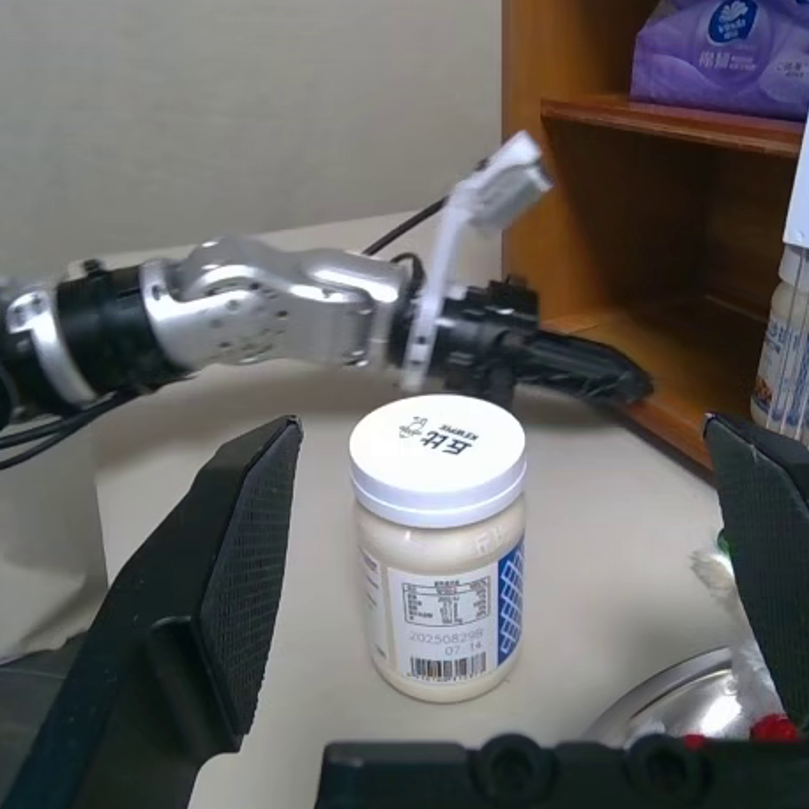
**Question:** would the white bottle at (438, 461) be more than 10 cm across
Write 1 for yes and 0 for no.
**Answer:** 0

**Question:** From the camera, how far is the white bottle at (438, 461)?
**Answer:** It's roughly 20.4 cm from the lens.

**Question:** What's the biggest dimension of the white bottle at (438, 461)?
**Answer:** Around 9.9 cm, longest side.

